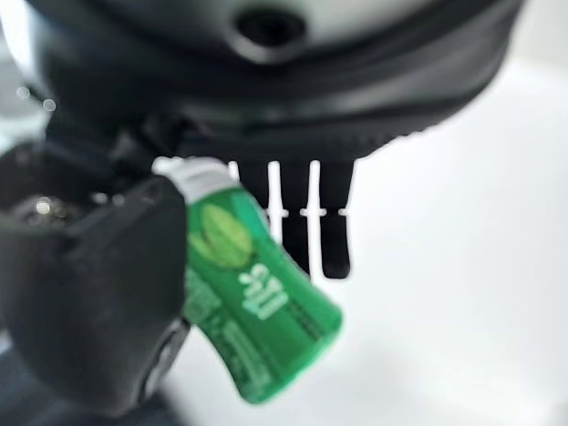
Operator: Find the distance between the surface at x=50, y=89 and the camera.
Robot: 6.1 cm from the camera.
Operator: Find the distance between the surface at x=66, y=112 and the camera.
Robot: 6.4 cm from the camera.
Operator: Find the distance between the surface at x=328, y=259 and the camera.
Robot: 12.0 cm from the camera.
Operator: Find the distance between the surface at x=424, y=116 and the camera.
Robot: 6.9 cm from the camera.
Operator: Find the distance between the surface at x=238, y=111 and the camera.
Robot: 6.1 cm from the camera.
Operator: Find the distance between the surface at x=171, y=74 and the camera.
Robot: 5.6 cm from the camera.
